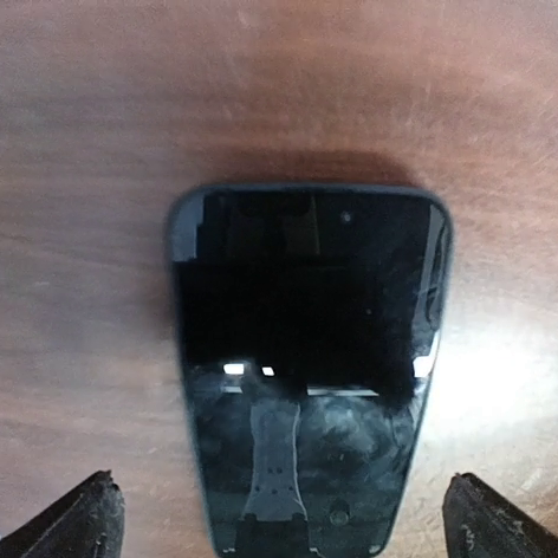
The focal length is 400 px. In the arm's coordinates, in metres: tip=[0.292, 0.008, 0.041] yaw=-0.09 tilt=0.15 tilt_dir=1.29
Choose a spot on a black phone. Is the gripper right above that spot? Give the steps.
Black phone: pixel (310, 284)
Going straight down, the gripper lands at: (282, 447)
Gap right in the picture ≈ 0.007 m
Gap up in the picture ≈ 0.052 m
Picture right, in the arm's axes = (cos(yaw), sin(yaw)) = (cos(-0.09), sin(-0.09)) = (0.996, -0.090)
Picture up, in the arm's axes = (-sin(yaw), cos(yaw)) = (0.090, 0.996)
Move = gap right × picture right + gap up × picture up = 0.007 × (0.996, -0.090) + 0.052 × (0.090, 0.996) = (0.012, 0.051) m
New position = tip + move = (0.292, 0.008) + (0.012, 0.051) = (0.304, 0.059) m
Distance to move = √(0.012² + 0.051²) = 0.052 m
Lined up (within 0.02 m)? 0.052 ≥ 0.02, so no
